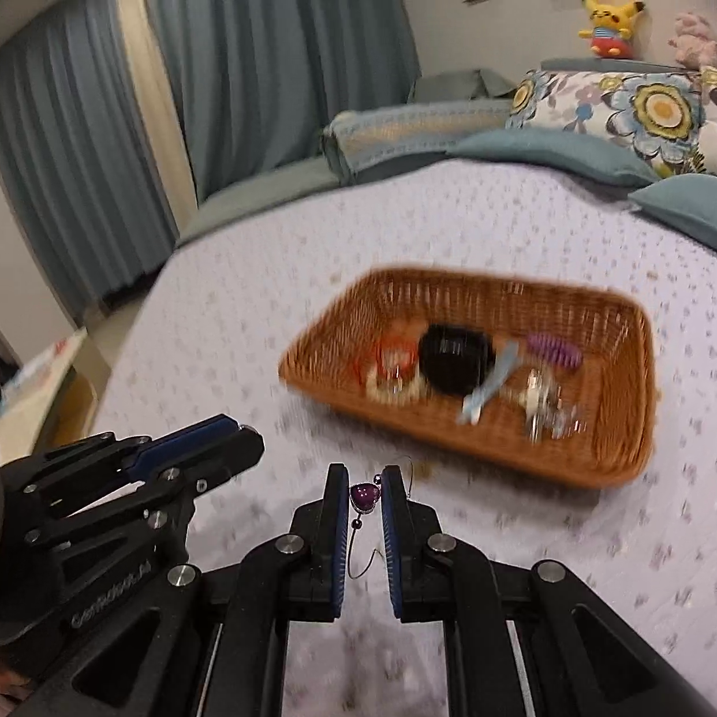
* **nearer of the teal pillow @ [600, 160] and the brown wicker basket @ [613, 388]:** The brown wicker basket.
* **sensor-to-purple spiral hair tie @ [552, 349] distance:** 26.4 cm.
